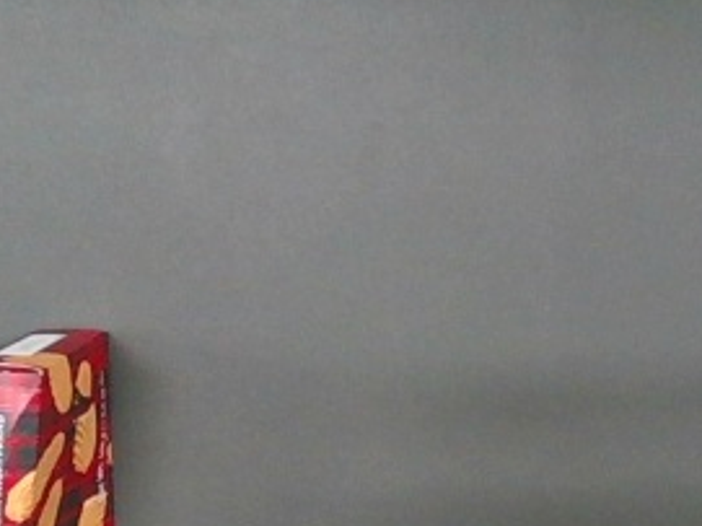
The spot at (216, 115) sits 53.7 cm from the camera.
The spot at (464, 112) sits 53.3 cm from the camera.
The spot at (262, 296) sits 54.3 cm from the camera.
The spot at (439, 81) sits 53.3 cm from the camera.
The spot at (692, 283) sits 53.7 cm from the camera.
The spot at (604, 361) sits 54.2 cm from the camera.
